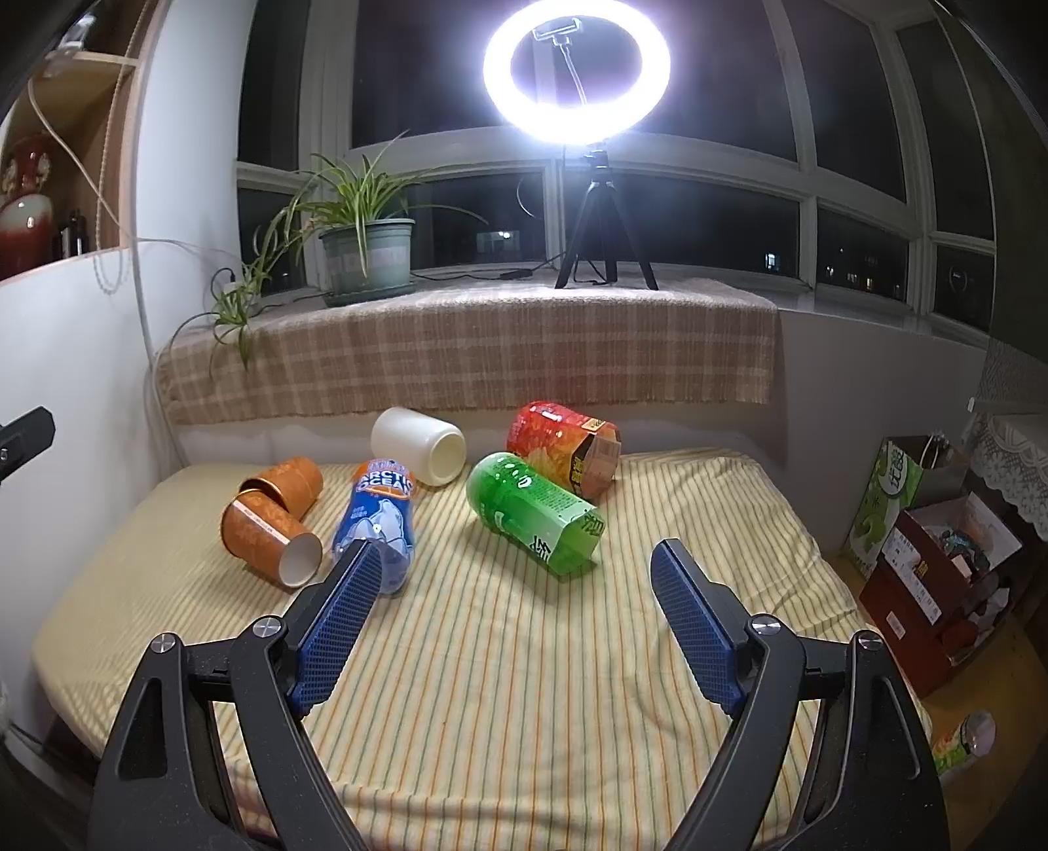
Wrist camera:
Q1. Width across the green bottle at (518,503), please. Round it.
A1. roughly 6 cm

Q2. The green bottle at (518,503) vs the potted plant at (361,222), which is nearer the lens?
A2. the green bottle

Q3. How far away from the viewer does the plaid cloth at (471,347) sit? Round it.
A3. roughly 45 cm

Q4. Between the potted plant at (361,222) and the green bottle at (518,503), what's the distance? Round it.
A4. roughly 42 cm

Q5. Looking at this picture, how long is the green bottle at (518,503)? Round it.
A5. roughly 13 cm

